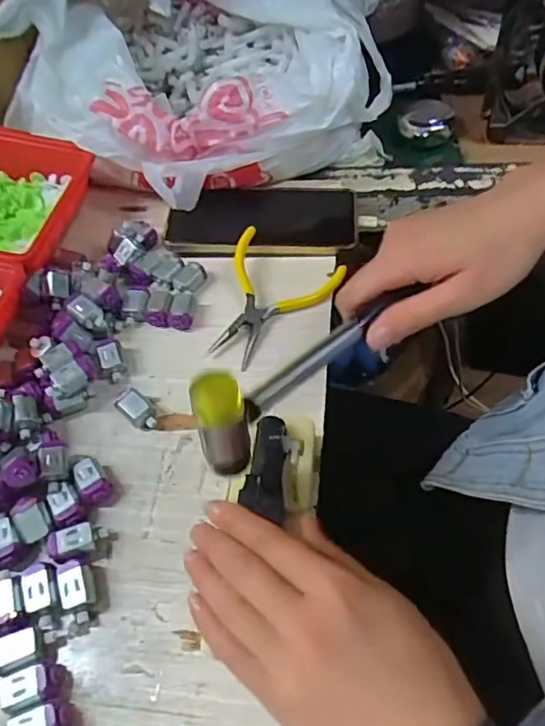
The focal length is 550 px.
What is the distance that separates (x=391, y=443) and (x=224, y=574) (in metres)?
0.411

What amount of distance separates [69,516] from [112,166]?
32.1 centimetres

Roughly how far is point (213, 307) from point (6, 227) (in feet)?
0.672

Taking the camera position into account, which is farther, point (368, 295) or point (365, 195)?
point (365, 195)

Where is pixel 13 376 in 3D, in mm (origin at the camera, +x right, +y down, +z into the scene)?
(-189, 10, 403)

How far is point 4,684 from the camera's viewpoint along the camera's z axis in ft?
0.929

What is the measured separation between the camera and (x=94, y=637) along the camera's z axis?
1.003ft

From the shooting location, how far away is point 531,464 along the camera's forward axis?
1.079 feet

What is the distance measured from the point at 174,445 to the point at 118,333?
114 mm

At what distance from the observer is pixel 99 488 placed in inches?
13.53

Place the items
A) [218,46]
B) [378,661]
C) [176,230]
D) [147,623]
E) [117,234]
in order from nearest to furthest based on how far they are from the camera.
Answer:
[378,661] < [147,623] < [117,234] < [176,230] < [218,46]

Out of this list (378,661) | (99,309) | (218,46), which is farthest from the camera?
(218,46)

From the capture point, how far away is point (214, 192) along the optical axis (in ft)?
1.646

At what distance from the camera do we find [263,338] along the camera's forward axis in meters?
0.416

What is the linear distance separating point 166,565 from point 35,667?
0.081 metres

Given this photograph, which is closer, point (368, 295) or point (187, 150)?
point (368, 295)

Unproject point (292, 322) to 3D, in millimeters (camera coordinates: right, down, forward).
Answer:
(15, -31, 424)

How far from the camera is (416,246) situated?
0.302 m

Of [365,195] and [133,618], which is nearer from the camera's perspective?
[133,618]

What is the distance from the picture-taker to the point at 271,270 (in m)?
0.480

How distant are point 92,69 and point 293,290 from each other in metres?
0.272

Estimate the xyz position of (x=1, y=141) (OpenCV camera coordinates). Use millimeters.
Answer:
(-247, -202, 503)

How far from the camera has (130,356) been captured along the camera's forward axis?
420 millimetres
